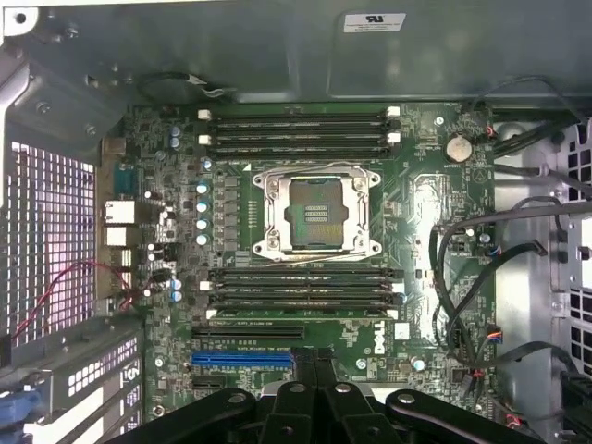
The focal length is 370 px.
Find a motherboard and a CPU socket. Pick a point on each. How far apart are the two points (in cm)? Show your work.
Motherboard: at (284, 217), depth ≈ 29.2 cm
CPU socket: at (317, 205), depth ≈ 29.4 cm
Offset across the image ≈ 2.8 cm
Depth offset = 29.4 - 29.2 = 0.2 cm
Straight-line distance = sqrt(offset across the image^2 + depth offset^2) = sqrt(2.8^2 + 0.2^2) = 2.8 cm
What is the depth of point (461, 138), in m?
0.289
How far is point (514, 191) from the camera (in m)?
0.303
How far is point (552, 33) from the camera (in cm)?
19.1
